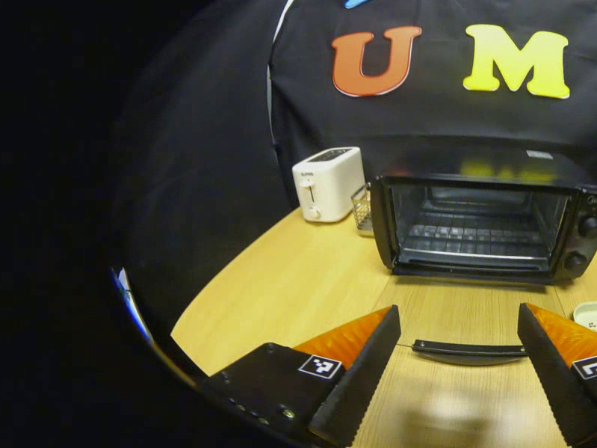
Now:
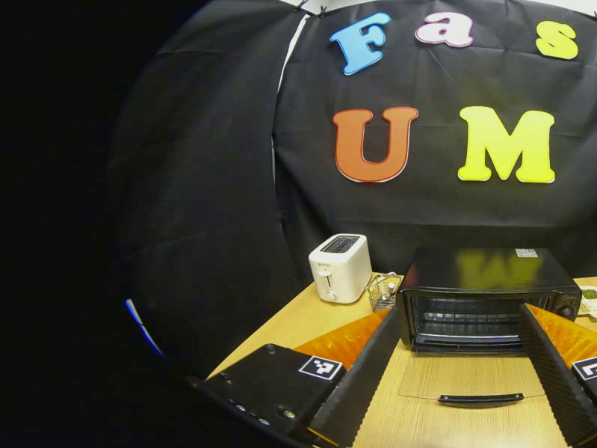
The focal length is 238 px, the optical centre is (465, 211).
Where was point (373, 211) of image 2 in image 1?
[371, 125]
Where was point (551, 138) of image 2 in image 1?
[564, 57]
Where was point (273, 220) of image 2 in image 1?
[266, 148]
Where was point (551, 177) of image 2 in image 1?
[565, 93]
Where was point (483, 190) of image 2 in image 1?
[491, 102]
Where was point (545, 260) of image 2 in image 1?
[562, 162]
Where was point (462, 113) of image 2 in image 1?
[469, 30]
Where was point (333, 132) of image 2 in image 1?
[332, 54]
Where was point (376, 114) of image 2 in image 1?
[377, 35]
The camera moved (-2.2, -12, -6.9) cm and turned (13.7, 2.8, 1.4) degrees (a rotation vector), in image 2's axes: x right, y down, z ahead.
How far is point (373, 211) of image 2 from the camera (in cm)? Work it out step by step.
Same point in image 1: (371, 125)
Lens distortion: too large to triangulate
Depth by eye ≈ 74.4 cm
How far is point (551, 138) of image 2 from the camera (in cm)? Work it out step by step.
Same point in image 1: (564, 57)
Lens distortion: too large to triangulate
Depth by eye ≈ 73.3 cm
